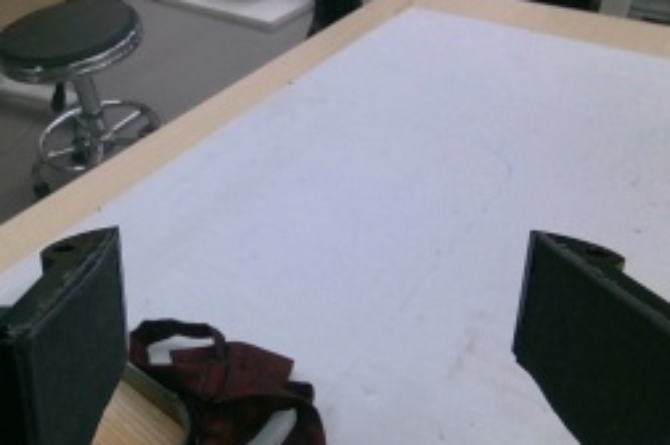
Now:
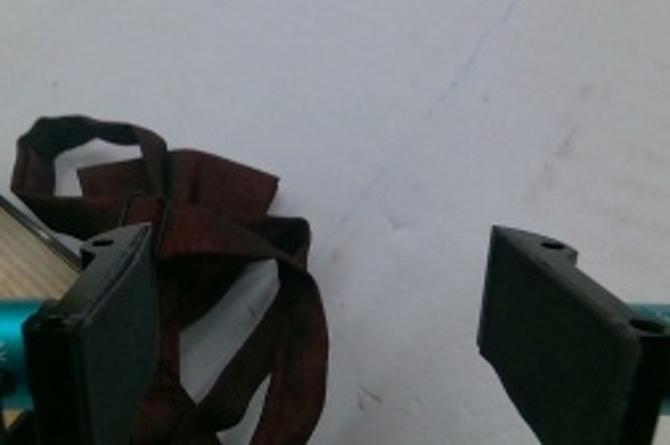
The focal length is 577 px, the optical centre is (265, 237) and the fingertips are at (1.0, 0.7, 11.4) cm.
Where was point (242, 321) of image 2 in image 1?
out of view
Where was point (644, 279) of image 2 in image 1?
[521, 426]
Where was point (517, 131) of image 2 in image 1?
[440, 336]
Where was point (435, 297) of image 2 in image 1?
[393, 435]
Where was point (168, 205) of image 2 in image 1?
[231, 369]
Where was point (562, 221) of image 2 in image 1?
[470, 390]
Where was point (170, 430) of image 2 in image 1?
out of view
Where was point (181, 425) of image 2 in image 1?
out of view
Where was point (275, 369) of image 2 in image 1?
out of view
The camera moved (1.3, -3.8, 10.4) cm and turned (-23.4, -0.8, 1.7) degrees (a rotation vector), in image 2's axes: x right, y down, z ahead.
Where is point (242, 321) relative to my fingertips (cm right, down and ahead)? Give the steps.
Match in image 1: out of view, so can't triangulate
Depth ≈ 15.9 cm
Right of the camera = (x - centre x) · depth / focal length = (242 - 265) · 15.9 / 577 = -0.6 cm
Down from the camera = (y - centre y) · depth / focal length = (321 - 237) · 15.9 / 577 = 2.3 cm
From the fingertips = (right, down, depth) - fingertips = (-0.6, 2.3, 15.9) - (1.0, 0.7, 11.4) = (-1.6, 1.6, 4.5) cm
Would the fingertips close on that exact spot? no
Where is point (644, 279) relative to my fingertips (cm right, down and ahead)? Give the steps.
Match in image 1: (521, 426)
Lens distortion: small
Without the rotation = (521, 426) rotated by (23.4, 0.8, -1.7) degrees = (521, 177)
Parallax in x = 521 - 644 = -123 px
Pixels from centre = 521 - 265 = 256 px
Depth = (focal length · move right - pixels from centre · move ahead) / parallax = (577 · 1.3 - 256 · 10.4) / (-123) = (750.1 - 2662.4) / (-123) = -1912.3 / (-123) = 15.5 cm
Right of the camera = (x - centre x) · depth / focal length = (644 - 265) · 15.5 / 577 = 10.2 cm
Down from the camera = (y - centre y) · depth / focal length = (279 - 237) · 15.5 / 577 = 1.1 cm
From the fingertips = (right, down, depth) - fingertips = (10.2, 1.1, 15.5) - (1.0, 0.7, 11.4) = (9.2, 0.4, 4.1) cm
Would the fingertips close on that exact spot? no
